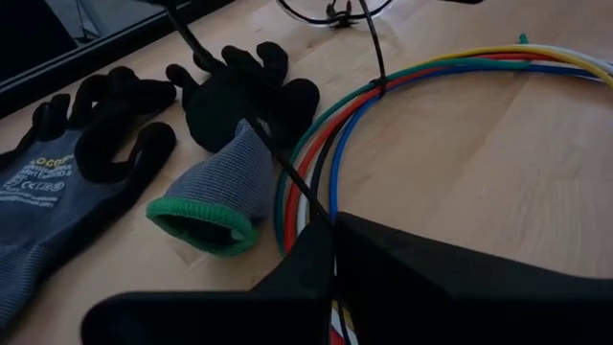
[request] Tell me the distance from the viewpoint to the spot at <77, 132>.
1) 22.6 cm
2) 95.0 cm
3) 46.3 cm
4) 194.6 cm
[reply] 1
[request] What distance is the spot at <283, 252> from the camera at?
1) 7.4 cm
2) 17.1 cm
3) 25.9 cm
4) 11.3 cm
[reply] 2
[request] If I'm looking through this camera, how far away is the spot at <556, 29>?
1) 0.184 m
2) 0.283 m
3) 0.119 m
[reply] 2
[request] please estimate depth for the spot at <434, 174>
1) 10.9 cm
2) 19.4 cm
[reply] 2
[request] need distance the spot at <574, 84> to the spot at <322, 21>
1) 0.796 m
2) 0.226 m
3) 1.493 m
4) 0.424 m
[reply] 2
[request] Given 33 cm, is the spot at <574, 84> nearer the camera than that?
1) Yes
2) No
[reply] 1
